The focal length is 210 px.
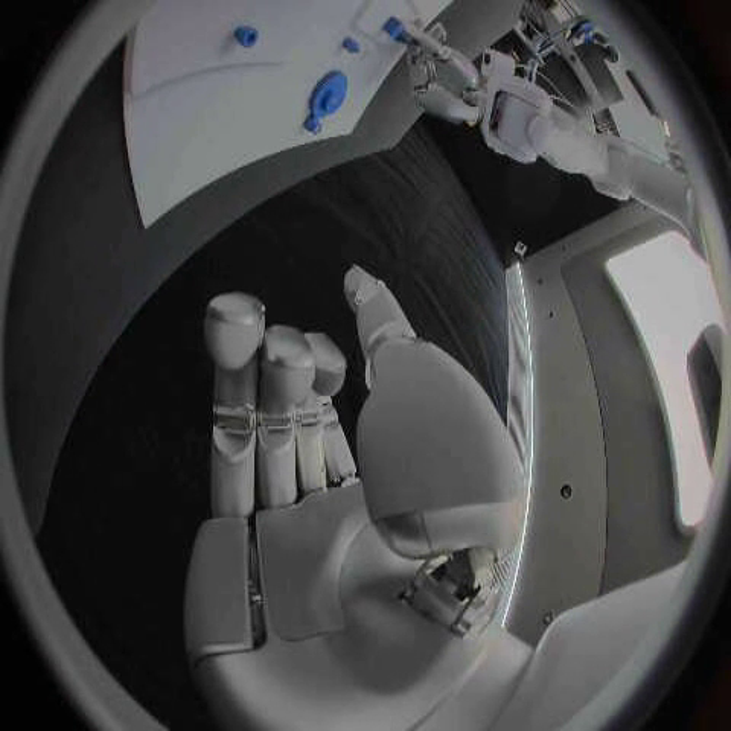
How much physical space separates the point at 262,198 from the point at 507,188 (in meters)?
2.955

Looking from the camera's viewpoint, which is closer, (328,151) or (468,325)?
(328,151)

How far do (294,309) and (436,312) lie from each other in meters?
0.781

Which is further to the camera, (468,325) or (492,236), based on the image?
(492,236)

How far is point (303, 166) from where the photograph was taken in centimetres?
30.4

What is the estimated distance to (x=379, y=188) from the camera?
100.3 cm

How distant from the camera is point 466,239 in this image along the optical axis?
5.304ft

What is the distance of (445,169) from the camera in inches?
71.14

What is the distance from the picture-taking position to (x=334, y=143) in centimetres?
31.2

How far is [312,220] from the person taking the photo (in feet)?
2.320

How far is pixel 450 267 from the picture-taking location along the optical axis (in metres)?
1.283

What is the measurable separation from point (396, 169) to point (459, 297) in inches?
32.97

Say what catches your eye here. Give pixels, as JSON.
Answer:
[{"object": "board", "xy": [213, 107]}, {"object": "disc", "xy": [323, 99]}]

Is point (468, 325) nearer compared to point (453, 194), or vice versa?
point (468, 325)

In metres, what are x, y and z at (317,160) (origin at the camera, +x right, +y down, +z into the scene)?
(-0.081, -0.322, 0.322)

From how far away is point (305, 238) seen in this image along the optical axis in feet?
2.218

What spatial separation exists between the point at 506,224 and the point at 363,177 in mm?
2379

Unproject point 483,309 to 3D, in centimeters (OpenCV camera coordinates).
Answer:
(103.5, -37.3, 150.6)
